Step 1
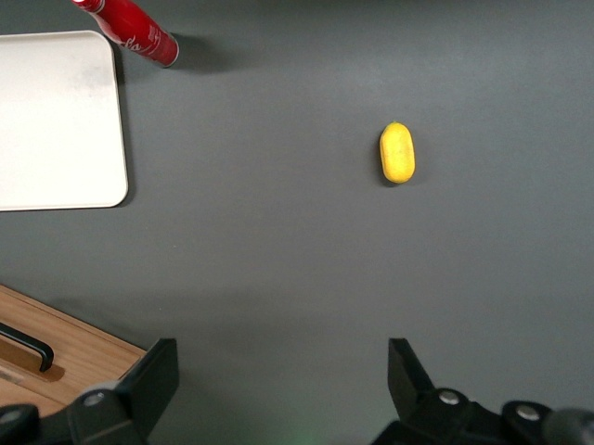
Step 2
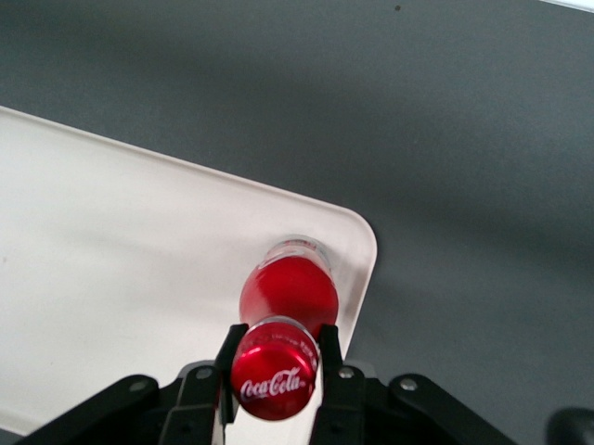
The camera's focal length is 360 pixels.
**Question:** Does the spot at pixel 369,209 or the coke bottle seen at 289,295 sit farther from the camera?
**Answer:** The spot at pixel 369,209

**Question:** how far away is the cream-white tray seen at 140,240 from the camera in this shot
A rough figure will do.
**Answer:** 30 centimeters

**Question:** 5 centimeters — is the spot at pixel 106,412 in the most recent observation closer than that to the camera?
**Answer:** Nope

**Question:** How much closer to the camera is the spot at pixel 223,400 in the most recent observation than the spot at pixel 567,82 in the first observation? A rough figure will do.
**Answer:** 41 centimeters

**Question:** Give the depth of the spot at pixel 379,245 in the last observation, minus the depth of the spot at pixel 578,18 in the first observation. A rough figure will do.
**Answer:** -22 centimeters

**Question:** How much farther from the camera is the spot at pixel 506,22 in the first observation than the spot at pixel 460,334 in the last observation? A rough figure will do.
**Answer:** 22 centimeters

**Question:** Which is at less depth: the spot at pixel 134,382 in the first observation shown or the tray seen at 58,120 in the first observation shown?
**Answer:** The spot at pixel 134,382 in the first observation shown

